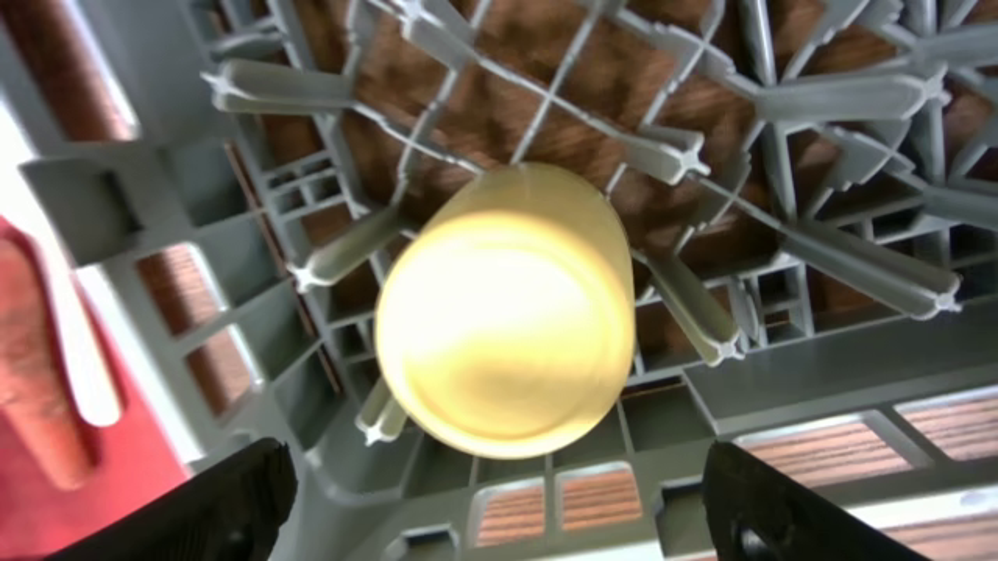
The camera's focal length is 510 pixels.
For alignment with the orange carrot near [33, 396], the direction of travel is left.
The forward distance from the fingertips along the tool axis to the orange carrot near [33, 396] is 13.3 cm.
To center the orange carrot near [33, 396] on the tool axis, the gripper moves 23.4 cm left and 8.9 cm down.
